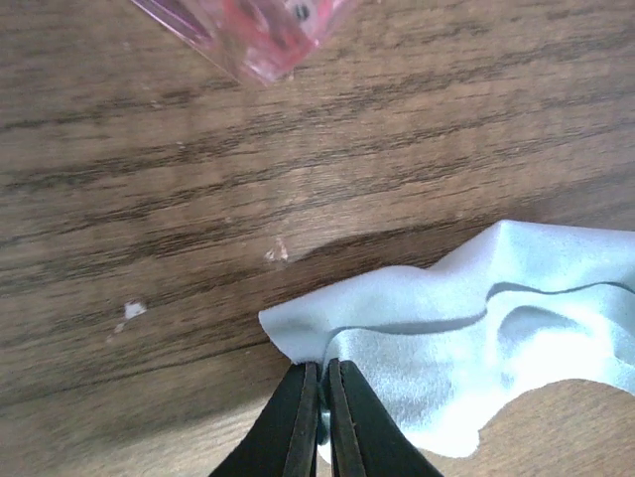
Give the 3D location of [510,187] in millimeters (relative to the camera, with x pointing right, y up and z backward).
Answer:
(51, 15, -105)

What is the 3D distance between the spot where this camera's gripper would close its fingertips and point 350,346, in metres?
0.011

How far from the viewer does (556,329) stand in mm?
116

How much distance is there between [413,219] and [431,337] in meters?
0.032

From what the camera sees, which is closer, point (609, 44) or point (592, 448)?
point (609, 44)

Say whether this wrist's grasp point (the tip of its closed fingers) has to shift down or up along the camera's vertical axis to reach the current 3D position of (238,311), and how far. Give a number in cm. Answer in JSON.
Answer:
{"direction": "up", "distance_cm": 1.8}

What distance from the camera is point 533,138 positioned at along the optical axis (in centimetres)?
10.3

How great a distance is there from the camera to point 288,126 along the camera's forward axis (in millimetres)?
83

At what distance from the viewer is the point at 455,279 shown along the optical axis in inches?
4.04

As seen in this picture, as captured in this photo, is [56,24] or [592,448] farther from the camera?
[592,448]

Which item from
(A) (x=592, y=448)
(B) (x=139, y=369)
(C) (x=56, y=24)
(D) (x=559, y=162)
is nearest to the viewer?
(C) (x=56, y=24)

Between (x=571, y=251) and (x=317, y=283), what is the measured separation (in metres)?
0.074

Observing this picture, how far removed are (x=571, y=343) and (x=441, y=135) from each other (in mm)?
78

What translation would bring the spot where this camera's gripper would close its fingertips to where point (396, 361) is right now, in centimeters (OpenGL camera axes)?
(1.9, 0.4, -0.6)

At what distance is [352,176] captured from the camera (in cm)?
9.1

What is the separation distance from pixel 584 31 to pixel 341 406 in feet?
0.359

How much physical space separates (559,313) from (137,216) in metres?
0.119

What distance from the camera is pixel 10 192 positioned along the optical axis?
0.234ft

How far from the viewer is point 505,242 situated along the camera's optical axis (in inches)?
4.16

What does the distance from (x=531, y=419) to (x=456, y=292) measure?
0.071 metres

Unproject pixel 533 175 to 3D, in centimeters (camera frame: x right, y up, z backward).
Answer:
(5.9, 1.8, -10.7)

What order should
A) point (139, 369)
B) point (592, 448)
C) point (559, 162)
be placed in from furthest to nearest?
1. point (592, 448)
2. point (559, 162)
3. point (139, 369)

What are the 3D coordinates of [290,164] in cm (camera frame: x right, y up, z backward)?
(-0.7, 1.7, -8.6)

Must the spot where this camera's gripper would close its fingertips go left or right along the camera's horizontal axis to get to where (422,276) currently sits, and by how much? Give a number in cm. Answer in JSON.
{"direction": "right", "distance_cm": 2.5}

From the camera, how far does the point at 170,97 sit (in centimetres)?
7.5

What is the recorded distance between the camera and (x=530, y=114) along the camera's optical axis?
0.101 meters

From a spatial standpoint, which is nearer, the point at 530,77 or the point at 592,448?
the point at 530,77
